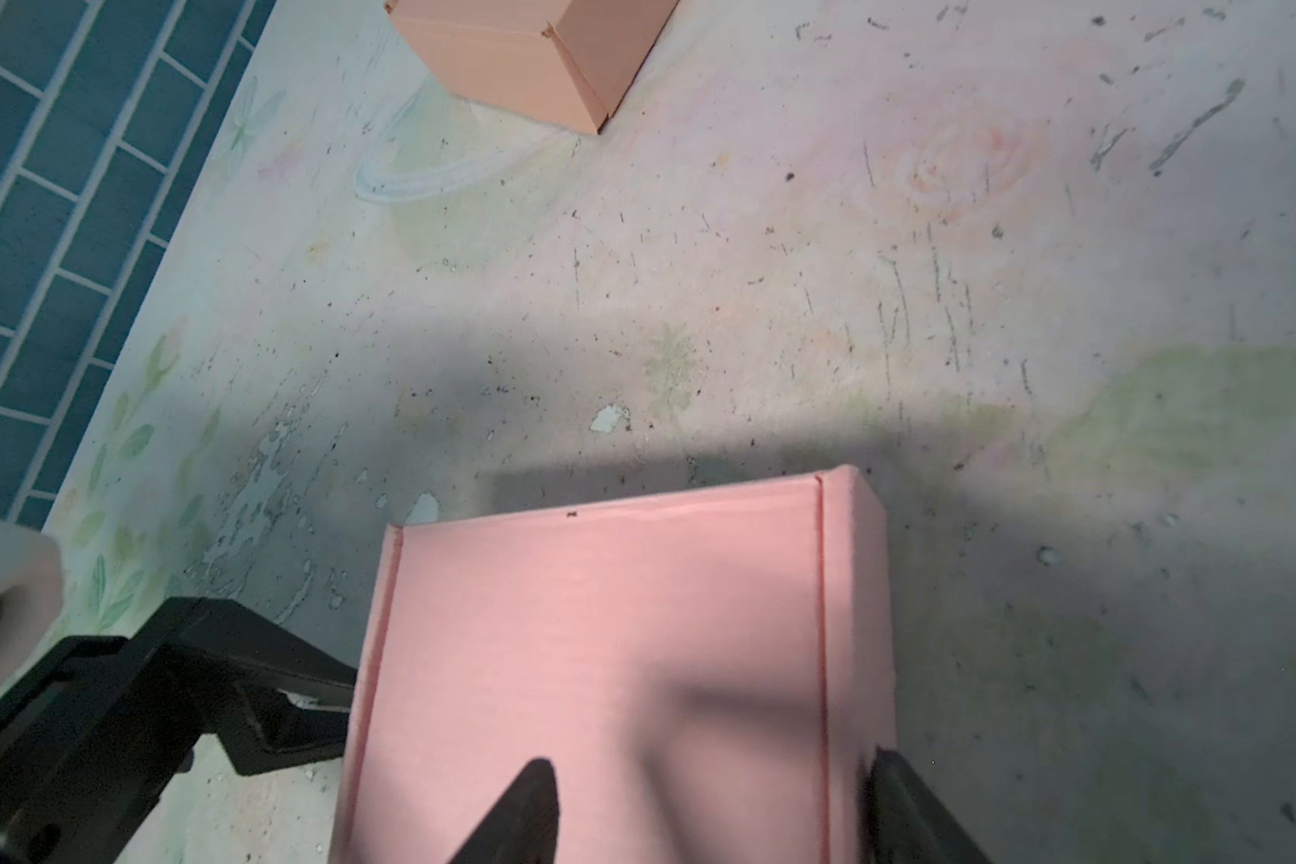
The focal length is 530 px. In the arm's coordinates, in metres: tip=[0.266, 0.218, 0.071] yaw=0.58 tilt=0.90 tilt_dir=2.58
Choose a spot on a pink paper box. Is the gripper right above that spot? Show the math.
Pink paper box: pixel (656, 640)
Where the gripper would land: (719, 776)
Offset right in the picture: about -0.015 m
Offset up in the picture: about 0.024 m
Picture right, in the arm's axes = (cos(yaw), sin(yaw)) = (cos(0.58), sin(0.58)) = (0.836, 0.548)
Picture up, in the arm's axes = (-sin(yaw), cos(yaw)) = (-0.548, 0.836)
Move = offset right * picture right + offset up * picture up = -0.015 * (0.836, 0.548) + 0.024 * (-0.548, 0.836) = (-0.026, 0.012) m
Goal = tip + move = (0.266, 0.218) + (-0.026, 0.012) = (0.240, 0.230) m
Length of the move = sqrt((-0.026)^2 + 0.012^2) = 0.029 m
Lined up (within 0.02 m)? 0.029 >= 0.02, so no
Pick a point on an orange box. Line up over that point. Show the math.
Orange box: pixel (543, 55)
Where the gripper would land: (719, 776)
Offset right in the picture: about -0.082 m
Offset up in the picture: about 0.247 m
Picture right, in the arm's axes = (cos(yaw), sin(yaw)) = (cos(0.58), sin(0.58)) = (0.836, 0.548)
Picture up, in the arm's axes = (-sin(yaw), cos(yaw)) = (-0.548, 0.836)
Move = offset right * picture right + offset up * picture up = -0.082 * (0.836, 0.548) + 0.247 * (-0.548, 0.836) = (-0.204, 0.162) m
Goal = tip + move = (0.266, 0.218) + (-0.204, 0.162) = (0.062, 0.380) m
Length of the move = sqrt((-0.204)^2 + 0.162^2) = 0.260 m
Lined up before moving (within 0.02 m)? 0.260 >= 0.02, so no
